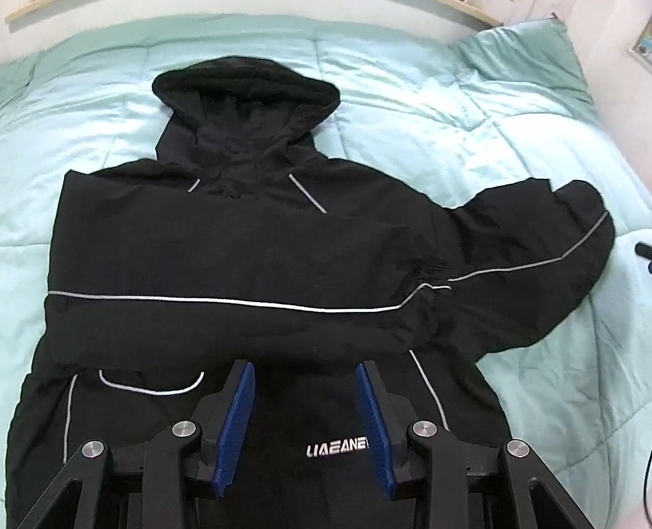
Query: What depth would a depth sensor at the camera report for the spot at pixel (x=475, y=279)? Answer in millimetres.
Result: 358 mm.
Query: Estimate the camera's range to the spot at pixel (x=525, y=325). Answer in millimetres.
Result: 329 mm.
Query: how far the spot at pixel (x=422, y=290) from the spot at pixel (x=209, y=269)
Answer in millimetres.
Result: 232 mm.
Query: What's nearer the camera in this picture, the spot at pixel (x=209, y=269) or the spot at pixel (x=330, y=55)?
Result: The spot at pixel (x=209, y=269).
